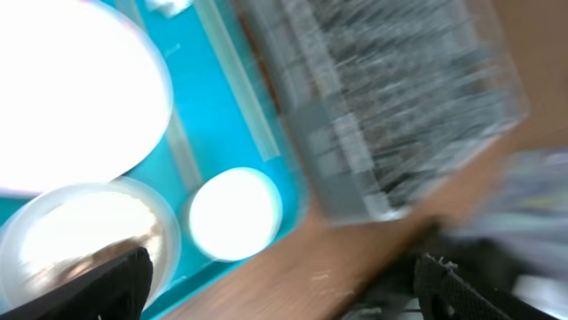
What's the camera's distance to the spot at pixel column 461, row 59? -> 62.4 cm
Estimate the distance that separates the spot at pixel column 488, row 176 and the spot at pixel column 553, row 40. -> 32.3 cm
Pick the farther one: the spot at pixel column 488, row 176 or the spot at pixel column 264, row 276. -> the spot at pixel column 488, row 176
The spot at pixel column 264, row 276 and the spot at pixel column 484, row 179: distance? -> 60.0 cm
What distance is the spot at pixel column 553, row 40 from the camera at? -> 62.8 cm
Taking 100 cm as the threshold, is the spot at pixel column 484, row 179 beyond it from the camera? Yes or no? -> no
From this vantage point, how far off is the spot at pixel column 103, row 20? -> 28.8 cm
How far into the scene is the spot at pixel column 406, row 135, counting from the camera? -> 51.0 cm
